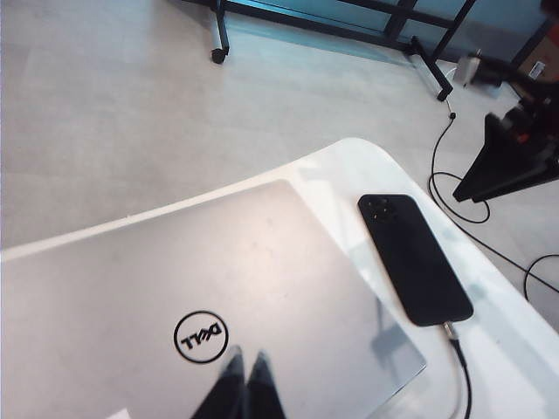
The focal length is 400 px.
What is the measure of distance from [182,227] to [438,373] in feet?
0.879

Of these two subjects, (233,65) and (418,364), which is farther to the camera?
(233,65)

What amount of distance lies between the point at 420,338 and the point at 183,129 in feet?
4.166

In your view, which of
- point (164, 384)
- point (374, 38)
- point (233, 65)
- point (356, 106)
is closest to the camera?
point (164, 384)

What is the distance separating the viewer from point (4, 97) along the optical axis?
4.257 ft

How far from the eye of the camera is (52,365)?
256mm

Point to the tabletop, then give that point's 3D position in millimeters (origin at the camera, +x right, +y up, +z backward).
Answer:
[349, 161], at (83, 65, -521)

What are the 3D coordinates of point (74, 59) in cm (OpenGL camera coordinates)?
(-80.8, 57.5, -151.7)

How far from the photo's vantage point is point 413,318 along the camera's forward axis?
1.272 ft

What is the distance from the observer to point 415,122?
2039mm

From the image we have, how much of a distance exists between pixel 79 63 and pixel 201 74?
0.467 meters

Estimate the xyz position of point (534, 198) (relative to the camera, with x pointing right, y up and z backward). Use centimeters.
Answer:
(120.7, 5.9, -194.2)

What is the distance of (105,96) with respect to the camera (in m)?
1.445

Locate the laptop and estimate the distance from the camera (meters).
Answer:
(175,298), 0.310 meters

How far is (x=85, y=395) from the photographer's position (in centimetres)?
25.1

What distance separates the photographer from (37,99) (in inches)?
52.55

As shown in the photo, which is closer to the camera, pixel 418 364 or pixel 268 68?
pixel 418 364

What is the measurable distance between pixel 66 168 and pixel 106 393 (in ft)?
3.673

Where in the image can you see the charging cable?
(467, 379)

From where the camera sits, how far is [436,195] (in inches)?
67.26
